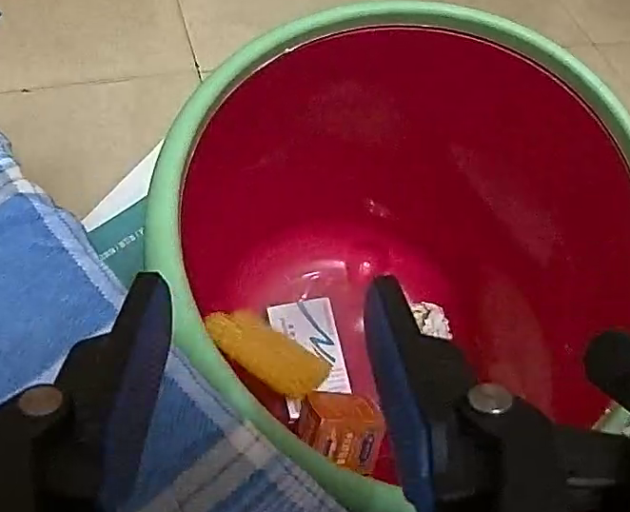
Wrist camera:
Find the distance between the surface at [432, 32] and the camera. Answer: I'd say 28.5 centimetres.
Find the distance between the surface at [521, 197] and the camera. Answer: I'd say 34.8 centimetres.
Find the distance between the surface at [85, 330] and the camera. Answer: I'd say 16.0 centimetres.
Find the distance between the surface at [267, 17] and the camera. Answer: I'd say 106.2 centimetres.
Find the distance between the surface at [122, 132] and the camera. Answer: I'd say 86.0 centimetres.
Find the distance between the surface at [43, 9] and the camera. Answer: I'd say 94.5 centimetres.
